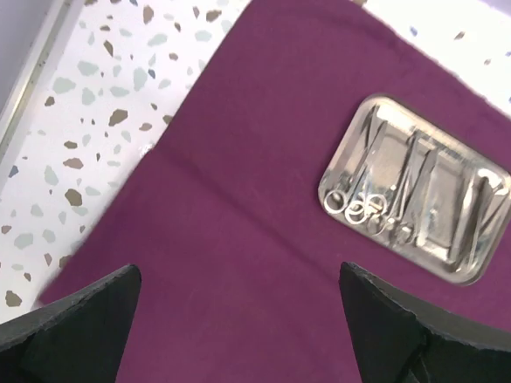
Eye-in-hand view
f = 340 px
forward gap from the gripper tips along the tool axis to the cloth at pixel x=240, y=331 (inches):
3
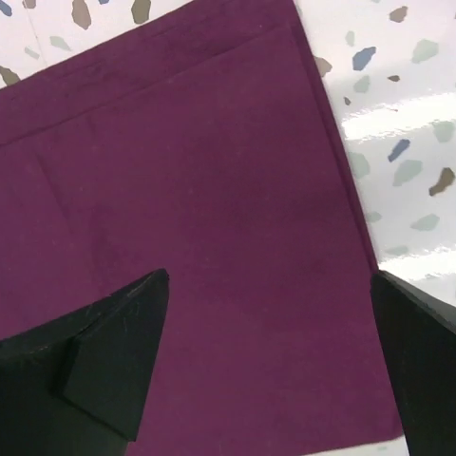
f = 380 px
forward gap from the gripper tips along the tool axis to the cloth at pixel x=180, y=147 (inches):
5
